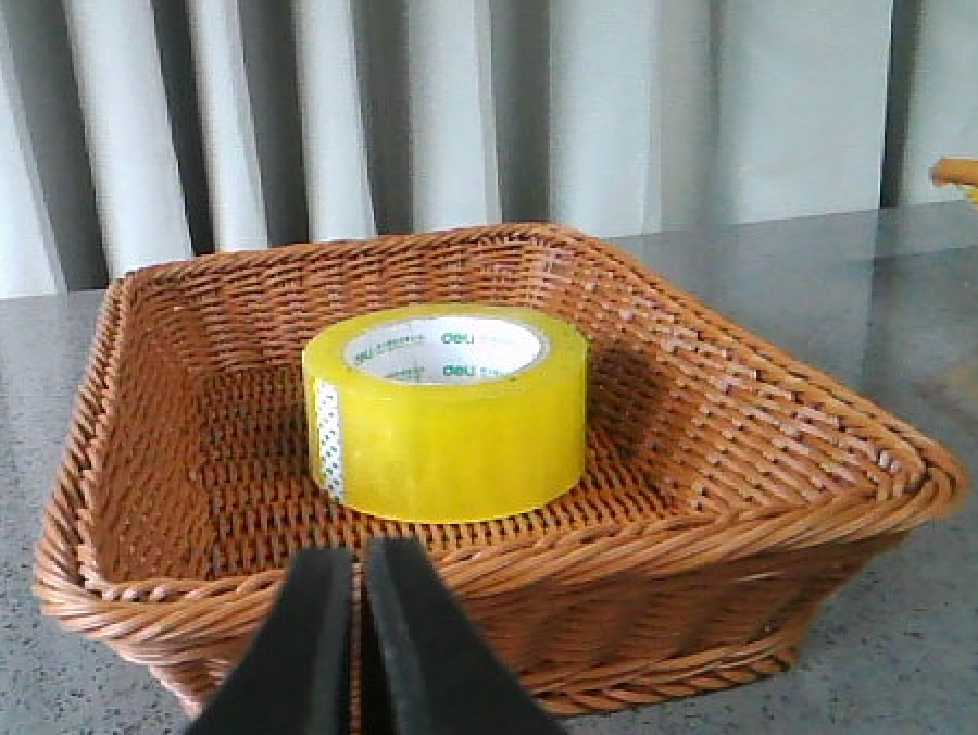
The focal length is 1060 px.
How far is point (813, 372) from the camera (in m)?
0.342
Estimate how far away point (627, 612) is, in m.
0.269
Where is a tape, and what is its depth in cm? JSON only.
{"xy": [444, 405], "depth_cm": 36.1}
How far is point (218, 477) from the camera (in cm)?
42.5
